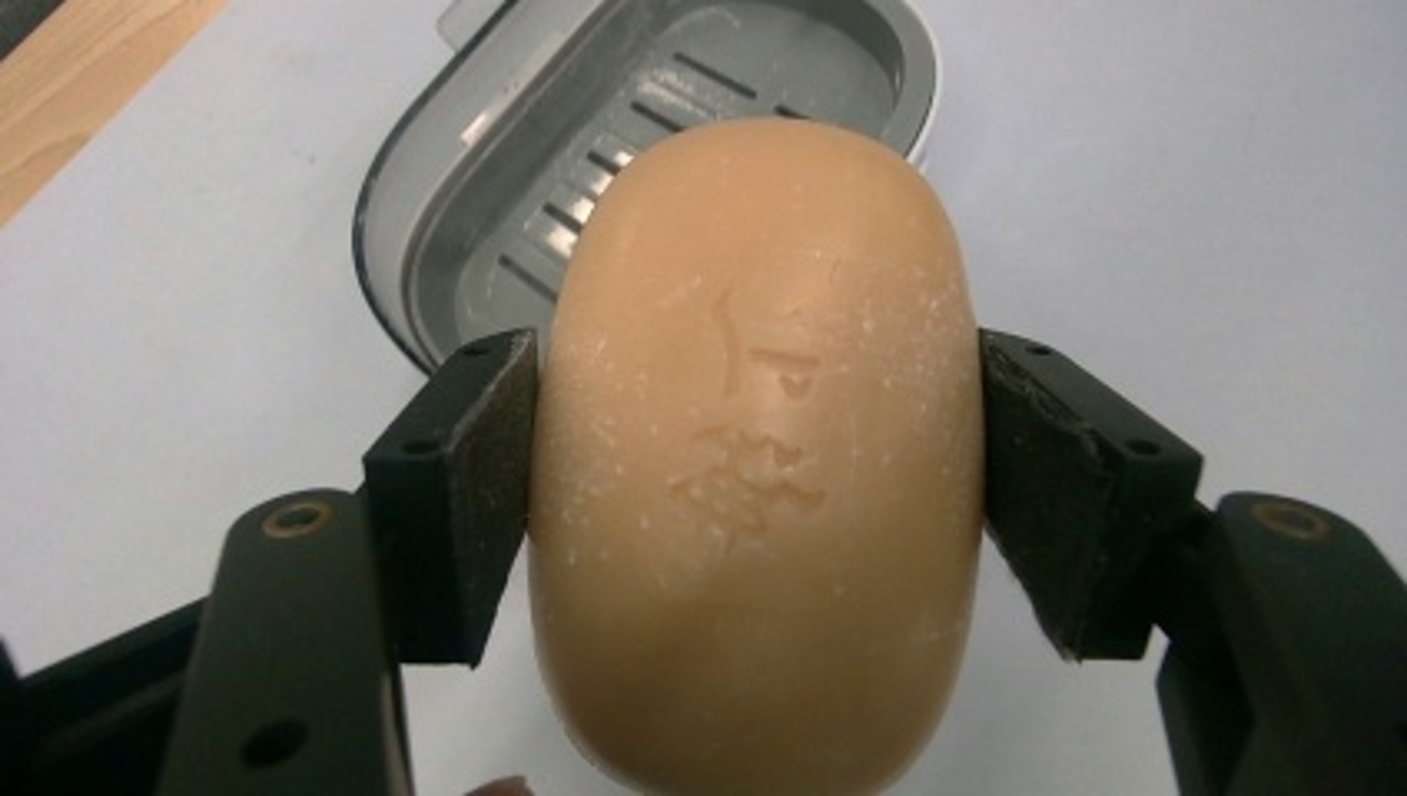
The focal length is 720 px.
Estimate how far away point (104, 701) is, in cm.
6.5
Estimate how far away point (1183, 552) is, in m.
0.073
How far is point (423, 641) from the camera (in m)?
0.078
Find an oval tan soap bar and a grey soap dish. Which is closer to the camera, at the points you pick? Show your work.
Oval tan soap bar: at (754, 532), depth ≈ 7.8 cm
Grey soap dish: at (804, 67), depth ≈ 17.0 cm
Compare the depths: 7.8 < 17.0
Closer to the camera: oval tan soap bar
